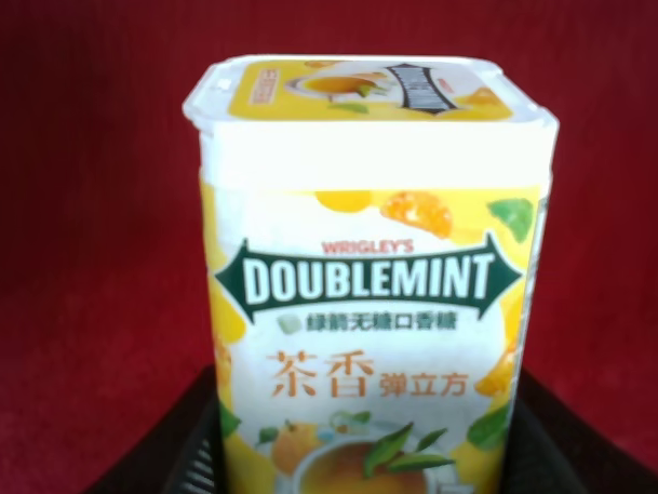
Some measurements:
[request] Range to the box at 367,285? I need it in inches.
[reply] Around 3.0 inches
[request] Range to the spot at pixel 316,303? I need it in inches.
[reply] Around 3.1 inches
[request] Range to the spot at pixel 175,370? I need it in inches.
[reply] Around 10.8 inches
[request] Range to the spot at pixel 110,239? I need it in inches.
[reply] Around 10.6 inches
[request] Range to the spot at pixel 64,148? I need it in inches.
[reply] Around 10.5 inches
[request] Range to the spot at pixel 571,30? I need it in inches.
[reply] Around 9.8 inches
